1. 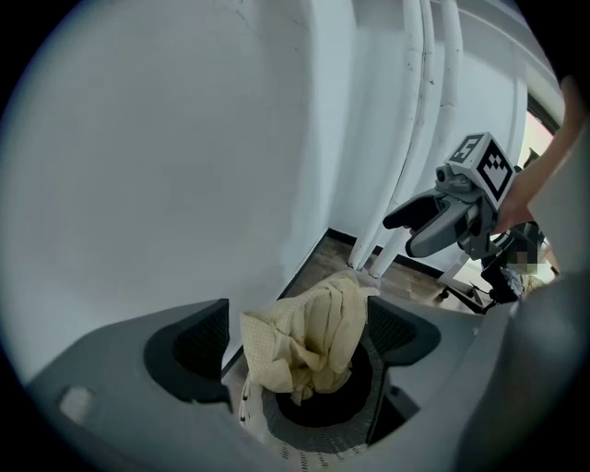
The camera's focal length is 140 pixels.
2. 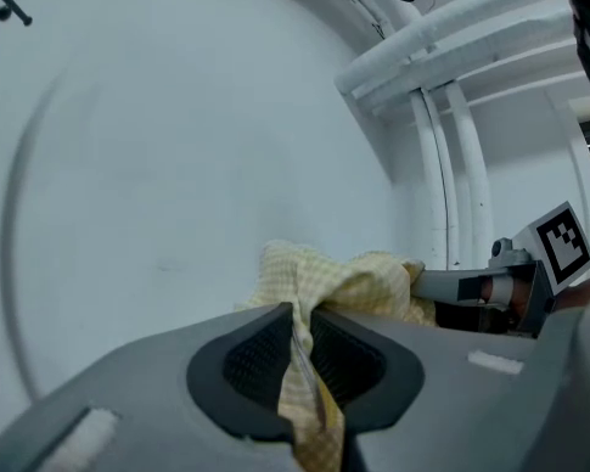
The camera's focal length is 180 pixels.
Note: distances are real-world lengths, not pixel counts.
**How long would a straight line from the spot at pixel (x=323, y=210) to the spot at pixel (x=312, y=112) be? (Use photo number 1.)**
I get 0.489 metres.

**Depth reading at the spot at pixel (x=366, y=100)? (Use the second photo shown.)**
The depth is 0.795 metres.

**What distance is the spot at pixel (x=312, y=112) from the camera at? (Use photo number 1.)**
Approximately 0.320 metres.

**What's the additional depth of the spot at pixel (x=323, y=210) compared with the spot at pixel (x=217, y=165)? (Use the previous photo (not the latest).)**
About 0.577 metres further away.

